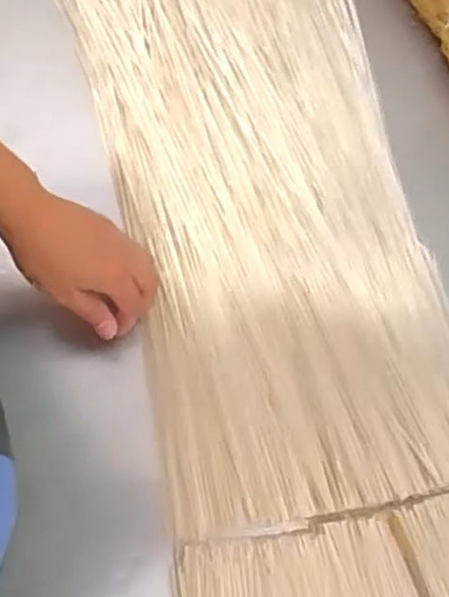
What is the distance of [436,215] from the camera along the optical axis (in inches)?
26.66

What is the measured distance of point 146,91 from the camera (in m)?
0.597

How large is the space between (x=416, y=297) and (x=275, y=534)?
0.739ft

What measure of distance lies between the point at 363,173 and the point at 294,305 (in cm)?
14.7

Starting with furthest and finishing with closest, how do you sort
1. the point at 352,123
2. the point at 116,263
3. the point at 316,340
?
the point at 352,123 → the point at 316,340 → the point at 116,263

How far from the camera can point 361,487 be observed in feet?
1.689

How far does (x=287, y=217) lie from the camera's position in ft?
1.881

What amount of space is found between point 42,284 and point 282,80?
1.030 feet

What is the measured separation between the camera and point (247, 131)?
591 millimetres

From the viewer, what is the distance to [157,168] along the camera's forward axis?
579mm

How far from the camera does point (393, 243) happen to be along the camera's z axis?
0.572 m

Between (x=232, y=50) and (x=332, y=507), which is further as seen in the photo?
(x=232, y=50)

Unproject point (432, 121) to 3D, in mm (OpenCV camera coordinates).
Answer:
(229, -195, 683)

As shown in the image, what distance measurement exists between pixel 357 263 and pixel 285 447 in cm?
16.8

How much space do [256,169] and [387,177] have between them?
0.125m

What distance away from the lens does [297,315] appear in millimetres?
547

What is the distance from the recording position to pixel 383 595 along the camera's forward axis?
50.0cm

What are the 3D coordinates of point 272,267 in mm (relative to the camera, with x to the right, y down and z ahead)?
(42, -29, 558)

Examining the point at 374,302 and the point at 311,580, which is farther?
the point at 374,302

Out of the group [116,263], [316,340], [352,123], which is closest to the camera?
[116,263]

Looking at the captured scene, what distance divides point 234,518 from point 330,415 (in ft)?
0.361

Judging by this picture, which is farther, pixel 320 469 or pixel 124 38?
pixel 124 38

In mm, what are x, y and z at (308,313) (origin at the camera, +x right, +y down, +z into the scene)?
(71, 12, 547)
